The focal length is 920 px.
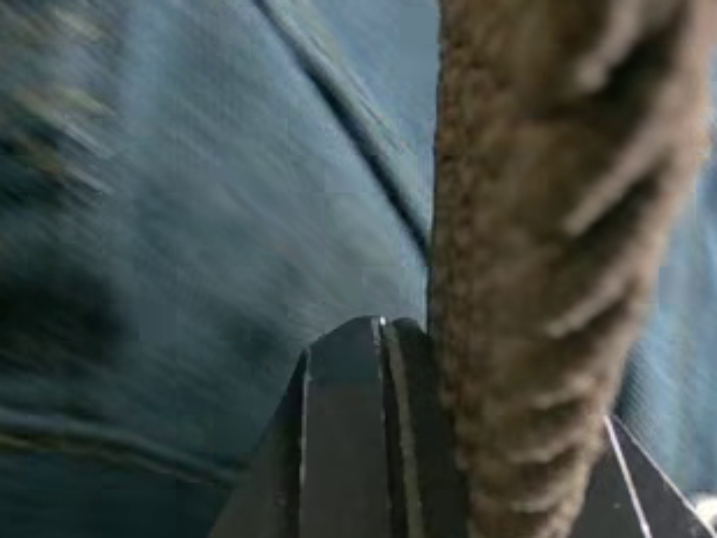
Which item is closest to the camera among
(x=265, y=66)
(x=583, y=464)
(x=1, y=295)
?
(x=583, y=464)

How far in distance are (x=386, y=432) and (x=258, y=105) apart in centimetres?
5.4

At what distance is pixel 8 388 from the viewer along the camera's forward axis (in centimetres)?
8.4

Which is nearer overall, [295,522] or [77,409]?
[295,522]

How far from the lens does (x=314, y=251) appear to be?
113mm

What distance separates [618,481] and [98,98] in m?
0.06

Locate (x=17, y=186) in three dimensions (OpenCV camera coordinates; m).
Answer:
(-0.032, -0.008, 0.087)

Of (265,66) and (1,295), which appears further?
(265,66)

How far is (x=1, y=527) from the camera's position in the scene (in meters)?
0.08

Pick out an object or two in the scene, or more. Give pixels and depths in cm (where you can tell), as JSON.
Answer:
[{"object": "denim shorts", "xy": [119, 209], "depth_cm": 9.3}, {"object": "braided belt", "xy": [576, 165]}]

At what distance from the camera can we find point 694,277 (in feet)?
0.70

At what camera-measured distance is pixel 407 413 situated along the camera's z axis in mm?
71

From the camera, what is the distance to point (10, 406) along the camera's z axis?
8.3 centimetres

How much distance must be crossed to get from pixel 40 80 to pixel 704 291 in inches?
6.67

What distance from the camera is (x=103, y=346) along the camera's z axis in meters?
0.09

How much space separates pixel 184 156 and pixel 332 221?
0.078ft

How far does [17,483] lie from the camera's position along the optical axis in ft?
0.27

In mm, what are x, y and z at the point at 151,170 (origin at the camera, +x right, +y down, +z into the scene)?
(-21, -10, 97)
